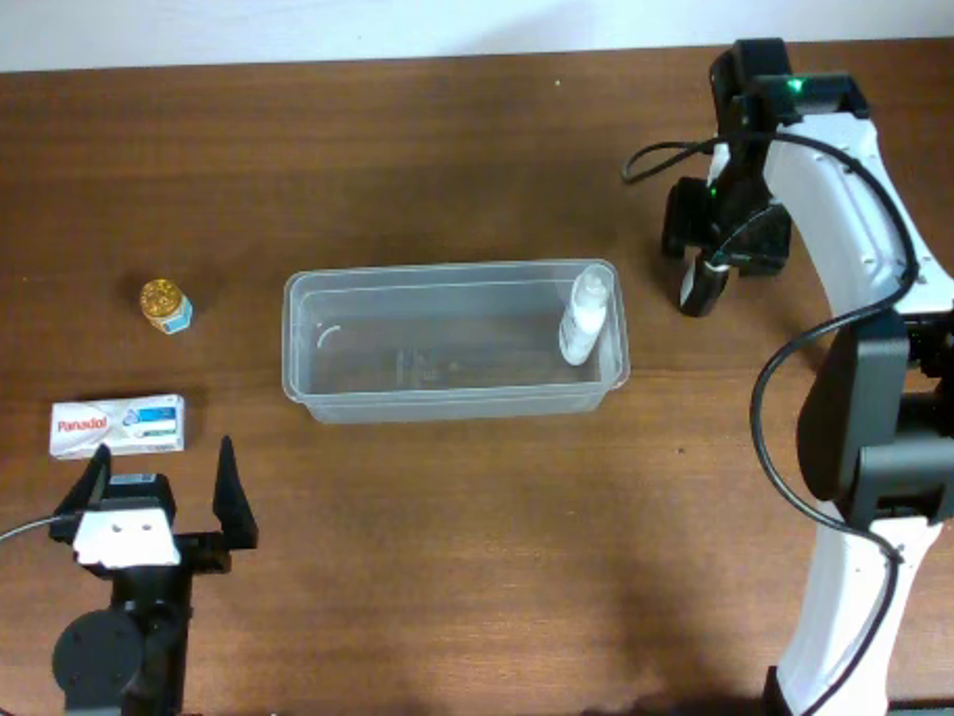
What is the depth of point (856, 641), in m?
0.629
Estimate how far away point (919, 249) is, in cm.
56.8
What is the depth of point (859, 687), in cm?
65.3
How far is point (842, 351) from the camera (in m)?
0.540
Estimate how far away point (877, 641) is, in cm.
63.2
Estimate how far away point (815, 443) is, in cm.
58.5
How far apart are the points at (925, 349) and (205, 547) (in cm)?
49.9
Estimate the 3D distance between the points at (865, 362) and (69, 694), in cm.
50.9
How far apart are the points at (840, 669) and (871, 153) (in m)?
0.346
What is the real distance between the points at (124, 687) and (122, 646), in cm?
2.5
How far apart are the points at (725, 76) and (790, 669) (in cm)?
46.0
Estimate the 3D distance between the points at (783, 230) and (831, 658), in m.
0.368
